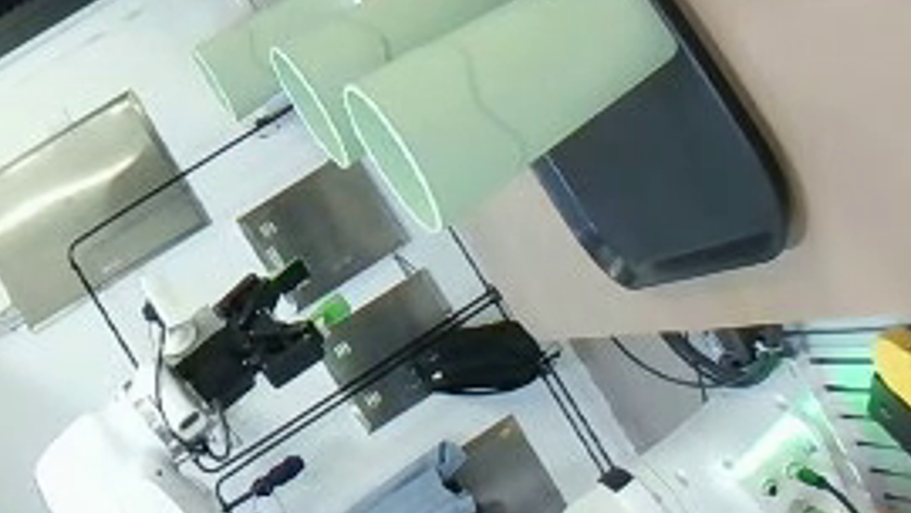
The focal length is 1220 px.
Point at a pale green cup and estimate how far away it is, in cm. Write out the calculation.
Location: (453, 119)
Opposite edges: (471, 24), (553, 148)
Apparent size = sqrt((553 - 471)**2 + (148 - 24)**2) = 149 px
Physical size ~ 7.2 cm
Depth = focal length * physical size / apparent size = 1220 * 7.2 / 149 = 59.0 cm
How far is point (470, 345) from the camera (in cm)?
424.4
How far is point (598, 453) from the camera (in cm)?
438.7
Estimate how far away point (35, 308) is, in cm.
448.4
